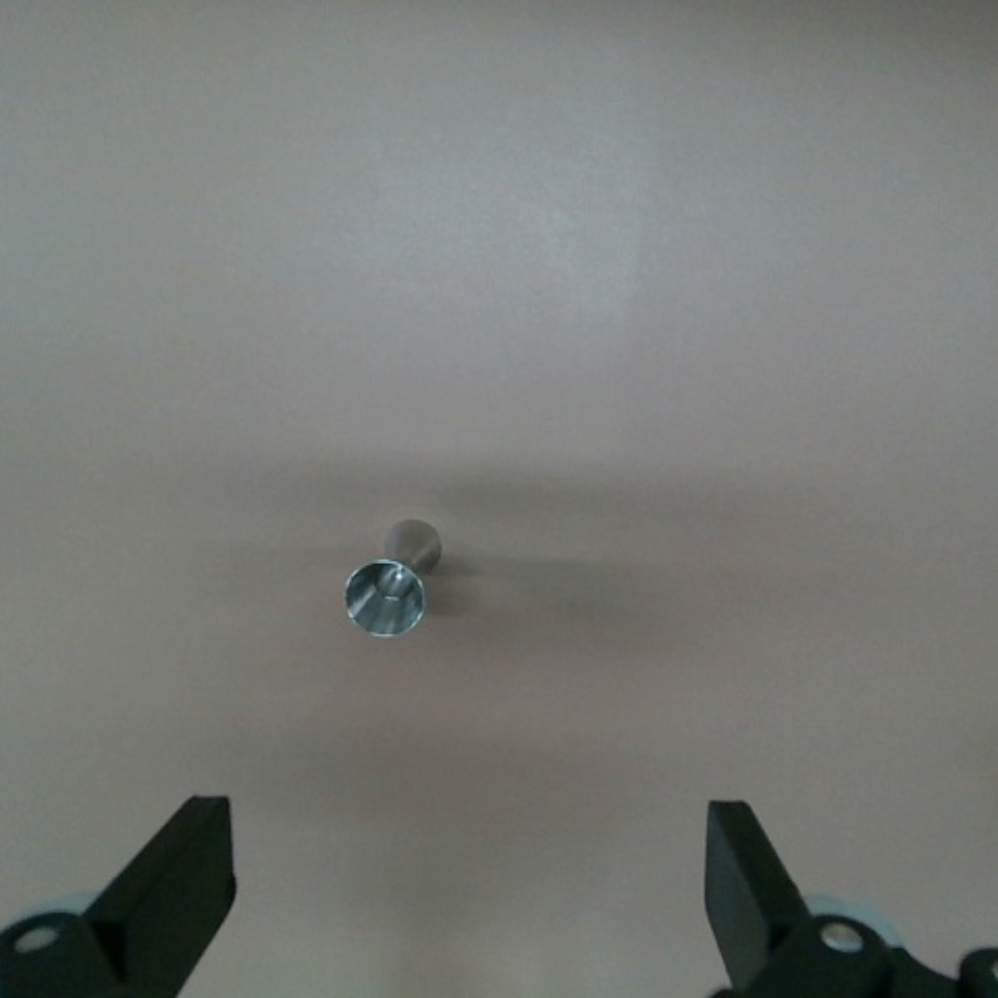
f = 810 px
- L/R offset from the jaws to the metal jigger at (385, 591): Left 7 cm.
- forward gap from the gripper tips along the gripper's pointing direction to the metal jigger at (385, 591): 32 cm.
